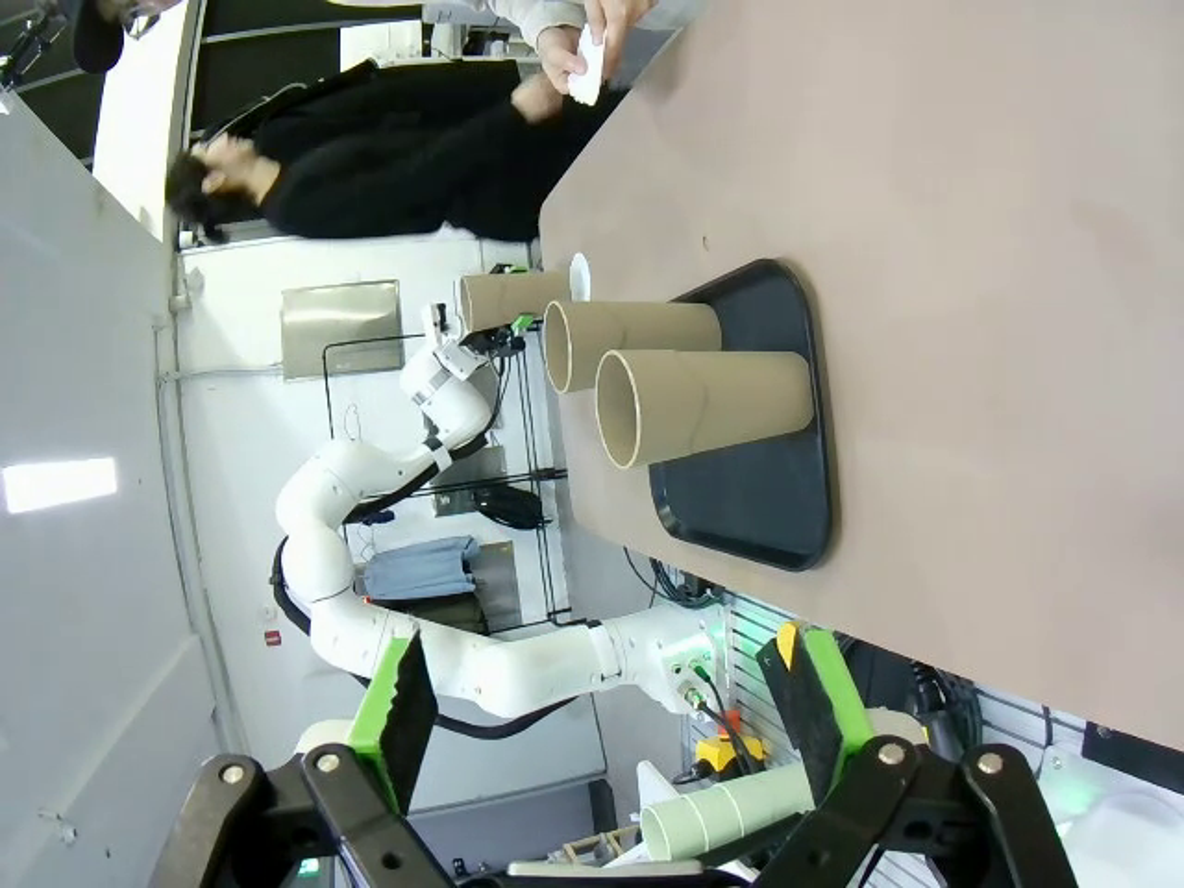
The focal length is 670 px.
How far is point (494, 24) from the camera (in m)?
2.712
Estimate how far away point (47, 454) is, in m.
2.164
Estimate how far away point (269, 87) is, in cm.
393.7
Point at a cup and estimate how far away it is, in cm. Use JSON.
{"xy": [668, 406], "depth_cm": 45.1}
